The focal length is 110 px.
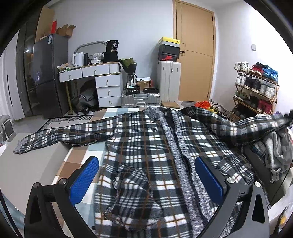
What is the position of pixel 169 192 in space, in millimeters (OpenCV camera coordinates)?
(45, 134, 190)

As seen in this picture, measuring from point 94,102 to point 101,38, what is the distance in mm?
917

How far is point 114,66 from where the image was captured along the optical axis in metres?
1.081

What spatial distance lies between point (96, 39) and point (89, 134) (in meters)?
1.536

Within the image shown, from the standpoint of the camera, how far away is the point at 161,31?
1.156m

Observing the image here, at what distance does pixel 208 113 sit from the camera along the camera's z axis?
0.367m

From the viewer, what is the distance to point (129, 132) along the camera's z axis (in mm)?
368

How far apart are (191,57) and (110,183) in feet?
5.871

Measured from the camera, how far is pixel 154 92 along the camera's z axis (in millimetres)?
1077

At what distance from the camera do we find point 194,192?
0.180 metres

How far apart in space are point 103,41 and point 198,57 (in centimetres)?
139.8

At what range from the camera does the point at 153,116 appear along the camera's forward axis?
450mm

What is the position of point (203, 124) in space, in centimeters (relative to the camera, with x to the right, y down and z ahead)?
(21.2, -0.1, 38.3)

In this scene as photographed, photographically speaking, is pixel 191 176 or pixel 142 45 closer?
pixel 191 176

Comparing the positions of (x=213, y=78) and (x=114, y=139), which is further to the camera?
(x=213, y=78)

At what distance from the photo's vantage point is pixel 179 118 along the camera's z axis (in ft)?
1.295

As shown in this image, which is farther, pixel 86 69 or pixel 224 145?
pixel 86 69

